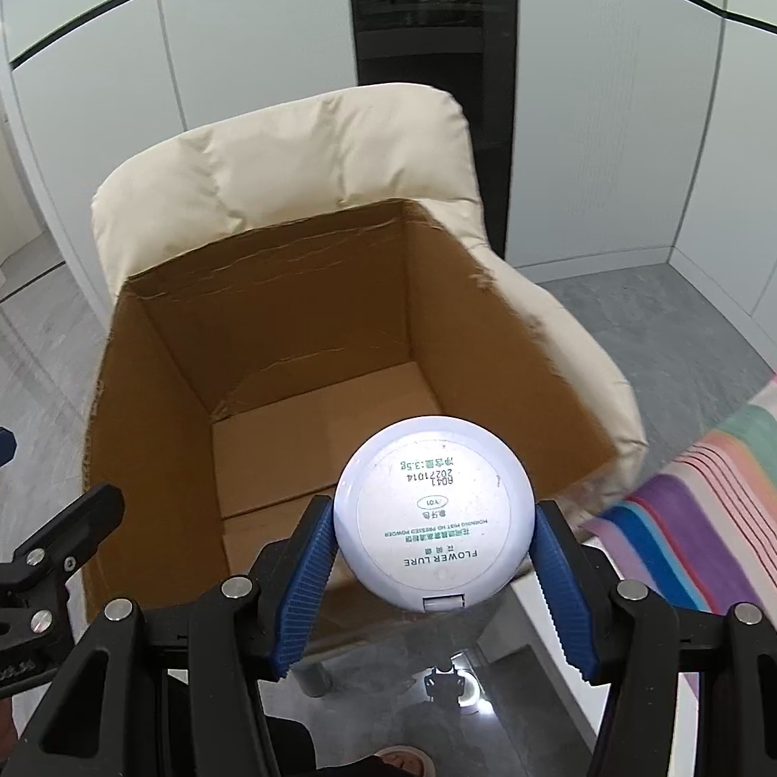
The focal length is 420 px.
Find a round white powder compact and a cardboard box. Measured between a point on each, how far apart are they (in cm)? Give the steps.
Round white powder compact: pixel (433, 515), depth ≈ 10.8 cm
Cardboard box: pixel (170, 406), depth ≈ 34.3 cm
Offset across the image ≈ 24.7 cm
Depth offset = 34.3 - 10.8 = 23.5 cm
Straight-line distance = sqrt(offset across the image^2 + depth offset^2) = sqrt(24.7^2 + 23.5^2) = 34.1 cm
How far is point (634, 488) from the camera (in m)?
0.377
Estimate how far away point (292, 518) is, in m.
0.391
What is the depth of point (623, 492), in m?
0.362
